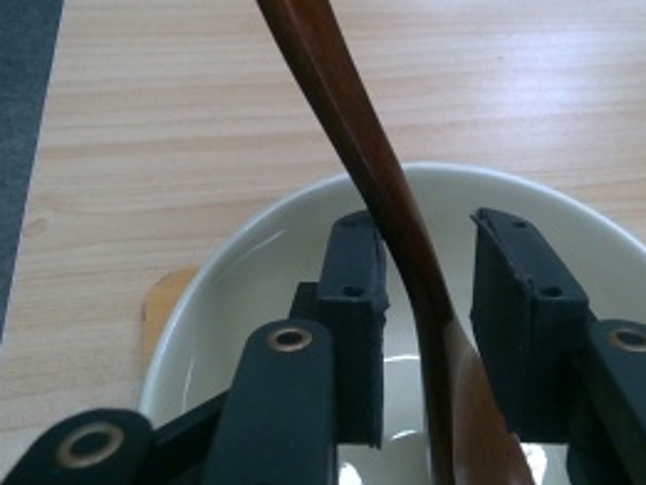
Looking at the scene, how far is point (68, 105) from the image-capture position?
0.235 m

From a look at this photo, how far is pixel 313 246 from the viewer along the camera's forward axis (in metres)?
0.116

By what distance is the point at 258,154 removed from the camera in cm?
22.6

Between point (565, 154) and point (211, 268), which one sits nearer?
point (211, 268)

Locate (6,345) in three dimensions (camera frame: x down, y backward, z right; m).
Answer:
(0.031, -0.175, -0.096)

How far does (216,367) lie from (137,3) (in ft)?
0.774

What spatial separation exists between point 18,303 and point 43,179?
5.3 centimetres

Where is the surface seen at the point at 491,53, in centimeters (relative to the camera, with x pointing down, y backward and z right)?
(-10.2, -27.7, 9.0)

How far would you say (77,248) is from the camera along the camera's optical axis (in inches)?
7.71

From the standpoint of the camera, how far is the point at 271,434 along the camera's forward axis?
58mm

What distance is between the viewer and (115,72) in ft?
0.816

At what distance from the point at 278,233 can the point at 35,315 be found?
0.334 ft

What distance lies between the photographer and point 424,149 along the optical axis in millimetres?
233

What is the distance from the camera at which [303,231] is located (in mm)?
124

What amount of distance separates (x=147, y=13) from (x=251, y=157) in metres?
0.112

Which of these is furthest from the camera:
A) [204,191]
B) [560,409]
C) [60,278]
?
[204,191]

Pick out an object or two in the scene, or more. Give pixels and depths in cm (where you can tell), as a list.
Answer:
- dark brown wooden spoon (350,134)
- small cream ceramic bowl (642,268): 12.1 cm

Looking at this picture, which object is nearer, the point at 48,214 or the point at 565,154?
the point at 48,214
